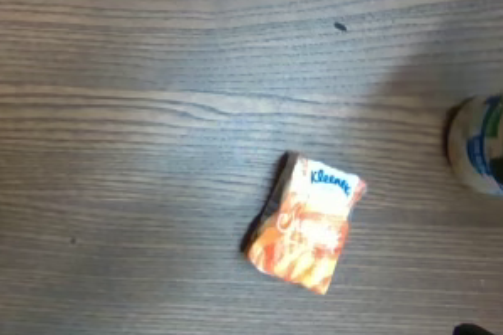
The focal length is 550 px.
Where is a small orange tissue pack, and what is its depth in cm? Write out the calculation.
Location: (301, 226)
Edges: (283, 278), (325, 166)
Size in pixels = sqrt((325 - 283)^2 + (278 - 166)^2) = 120 px
Real size ≈ 7.2 cm
Distance from the camera = focal length * real size / size in pixels = 550 * 7.2 / 120 = 33.0 cm
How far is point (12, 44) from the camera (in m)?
0.347
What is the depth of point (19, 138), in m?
0.348
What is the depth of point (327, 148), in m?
0.356
